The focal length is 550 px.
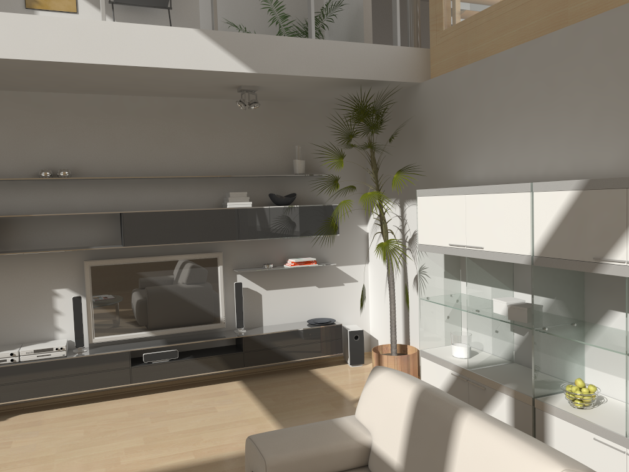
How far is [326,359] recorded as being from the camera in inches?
230

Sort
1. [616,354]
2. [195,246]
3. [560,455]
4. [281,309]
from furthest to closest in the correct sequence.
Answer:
[281,309] → [195,246] → [616,354] → [560,455]

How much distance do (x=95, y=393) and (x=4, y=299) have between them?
1.14 metres

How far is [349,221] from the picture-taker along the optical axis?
5.87 m

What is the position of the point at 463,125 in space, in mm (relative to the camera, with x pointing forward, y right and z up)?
(4341, 1168, 864)

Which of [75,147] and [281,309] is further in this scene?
[281,309]

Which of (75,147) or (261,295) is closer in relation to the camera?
(75,147)

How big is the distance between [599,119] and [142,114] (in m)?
3.73

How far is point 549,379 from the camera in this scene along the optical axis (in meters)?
3.26

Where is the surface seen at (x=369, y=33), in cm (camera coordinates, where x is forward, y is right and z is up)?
(592, 59, 216)

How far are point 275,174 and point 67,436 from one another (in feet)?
9.60

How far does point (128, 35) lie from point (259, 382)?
3.20 metres

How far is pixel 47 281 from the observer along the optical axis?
4.81 m

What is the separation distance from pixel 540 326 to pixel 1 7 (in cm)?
480

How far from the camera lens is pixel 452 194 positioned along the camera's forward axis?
385 centimetres

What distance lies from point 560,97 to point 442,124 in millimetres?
1246

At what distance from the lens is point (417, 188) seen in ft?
16.4

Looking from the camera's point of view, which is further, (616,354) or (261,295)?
(261,295)

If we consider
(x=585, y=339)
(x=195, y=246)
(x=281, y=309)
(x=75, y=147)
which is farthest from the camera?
(x=281, y=309)

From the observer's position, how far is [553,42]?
3.47m

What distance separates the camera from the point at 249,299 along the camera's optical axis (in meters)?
5.50

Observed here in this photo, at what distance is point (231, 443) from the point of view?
3.92 meters

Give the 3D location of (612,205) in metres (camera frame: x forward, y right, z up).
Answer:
(2.68, 1.44, 0.15)
